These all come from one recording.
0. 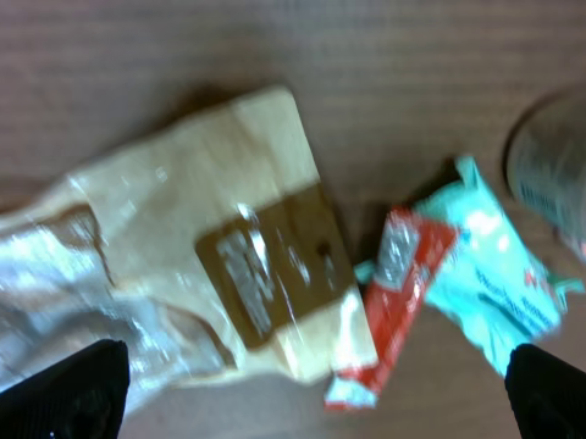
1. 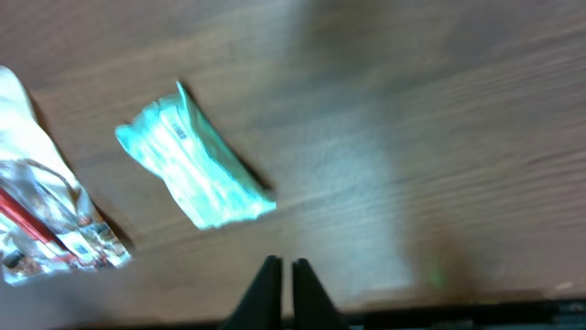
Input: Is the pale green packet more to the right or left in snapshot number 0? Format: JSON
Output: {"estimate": "right"}
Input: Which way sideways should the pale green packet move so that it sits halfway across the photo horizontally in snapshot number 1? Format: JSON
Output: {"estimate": "right"}
